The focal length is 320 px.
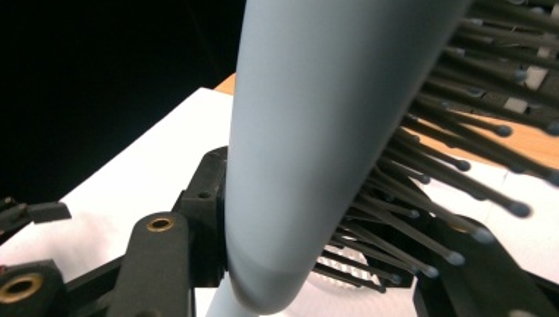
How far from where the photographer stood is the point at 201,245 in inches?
3.12

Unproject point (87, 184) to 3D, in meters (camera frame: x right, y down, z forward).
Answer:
(-0.311, 0.042, 0.499)

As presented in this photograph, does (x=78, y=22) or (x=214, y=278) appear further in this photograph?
(x=78, y=22)

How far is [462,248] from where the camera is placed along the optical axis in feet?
0.22

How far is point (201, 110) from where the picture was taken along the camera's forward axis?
1.861 ft

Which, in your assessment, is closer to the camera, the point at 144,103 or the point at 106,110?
the point at 106,110

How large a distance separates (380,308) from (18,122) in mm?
1110

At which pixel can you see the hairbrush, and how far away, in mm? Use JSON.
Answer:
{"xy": [316, 126], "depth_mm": 50}

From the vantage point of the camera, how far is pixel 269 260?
0.07 metres

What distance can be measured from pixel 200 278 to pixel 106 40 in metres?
1.22

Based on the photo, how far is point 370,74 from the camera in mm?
44

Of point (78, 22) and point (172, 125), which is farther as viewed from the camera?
point (78, 22)

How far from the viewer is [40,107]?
3.116 feet

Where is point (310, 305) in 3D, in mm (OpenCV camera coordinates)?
(27, 132, 283)

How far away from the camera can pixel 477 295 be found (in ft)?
0.19

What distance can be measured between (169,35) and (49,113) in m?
0.54

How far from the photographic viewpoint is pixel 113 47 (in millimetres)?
1090

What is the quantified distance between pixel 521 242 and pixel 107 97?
3.934 ft
